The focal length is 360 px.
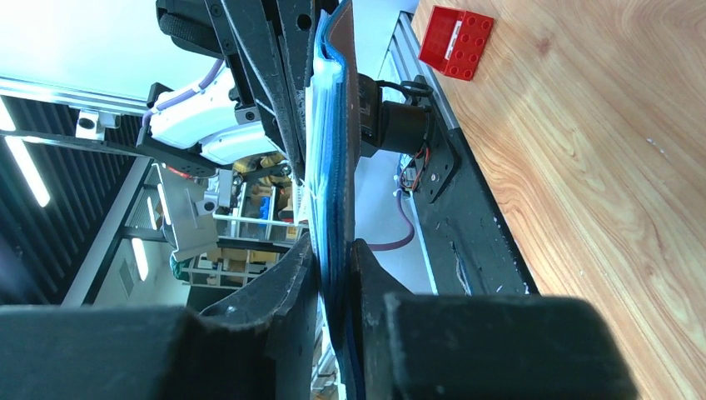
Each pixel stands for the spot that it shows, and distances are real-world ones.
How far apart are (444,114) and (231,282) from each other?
538.2 cm

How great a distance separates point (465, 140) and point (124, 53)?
2.172 feet

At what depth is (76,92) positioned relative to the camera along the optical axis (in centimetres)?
72.0

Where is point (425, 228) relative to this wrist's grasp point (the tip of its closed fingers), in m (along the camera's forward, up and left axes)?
(0.293, -0.020, -0.099)

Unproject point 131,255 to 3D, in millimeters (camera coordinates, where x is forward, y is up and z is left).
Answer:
(4596, -744, 2831)

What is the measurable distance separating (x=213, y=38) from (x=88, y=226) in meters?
4.952

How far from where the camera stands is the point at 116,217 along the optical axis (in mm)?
4603

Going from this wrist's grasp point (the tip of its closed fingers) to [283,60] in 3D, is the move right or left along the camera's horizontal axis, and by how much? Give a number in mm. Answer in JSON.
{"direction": "left", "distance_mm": 28}

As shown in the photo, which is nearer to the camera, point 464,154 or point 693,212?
point 693,212

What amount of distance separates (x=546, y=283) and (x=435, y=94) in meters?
0.294

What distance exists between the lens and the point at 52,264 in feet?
11.964

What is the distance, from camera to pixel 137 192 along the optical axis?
16.157ft

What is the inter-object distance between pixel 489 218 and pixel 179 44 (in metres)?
0.312

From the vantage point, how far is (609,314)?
205 millimetres

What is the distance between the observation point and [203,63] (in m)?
0.708

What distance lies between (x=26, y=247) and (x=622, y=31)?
4.452m

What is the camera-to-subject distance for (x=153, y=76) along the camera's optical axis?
718 millimetres

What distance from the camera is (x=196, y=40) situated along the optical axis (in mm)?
287

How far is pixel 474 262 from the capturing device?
339 mm

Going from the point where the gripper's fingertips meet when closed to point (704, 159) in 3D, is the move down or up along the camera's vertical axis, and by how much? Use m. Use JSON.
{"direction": "up", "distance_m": 0.036}

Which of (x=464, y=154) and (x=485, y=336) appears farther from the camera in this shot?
(x=464, y=154)

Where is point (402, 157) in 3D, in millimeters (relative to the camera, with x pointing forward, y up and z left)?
(548, 63, -81)

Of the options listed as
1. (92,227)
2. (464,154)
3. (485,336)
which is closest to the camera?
(485,336)

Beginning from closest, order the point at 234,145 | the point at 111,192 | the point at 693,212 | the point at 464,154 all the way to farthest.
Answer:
1. the point at 693,212
2. the point at 464,154
3. the point at 234,145
4. the point at 111,192

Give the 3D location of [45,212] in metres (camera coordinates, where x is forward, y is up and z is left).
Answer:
(3.492, -0.139, 3.006)

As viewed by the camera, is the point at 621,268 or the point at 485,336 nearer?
the point at 485,336

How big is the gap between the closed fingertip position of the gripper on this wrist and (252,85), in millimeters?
121
